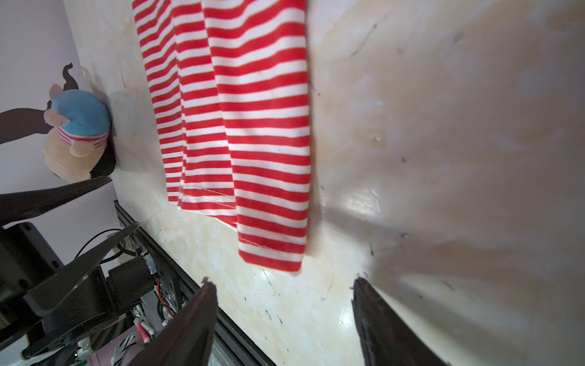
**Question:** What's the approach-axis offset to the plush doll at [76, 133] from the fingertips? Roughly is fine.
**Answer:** 27 cm

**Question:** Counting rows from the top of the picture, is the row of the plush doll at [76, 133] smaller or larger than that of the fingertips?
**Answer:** smaller

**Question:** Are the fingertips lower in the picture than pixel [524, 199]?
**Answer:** yep

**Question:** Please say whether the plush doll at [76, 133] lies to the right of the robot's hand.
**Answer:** nope

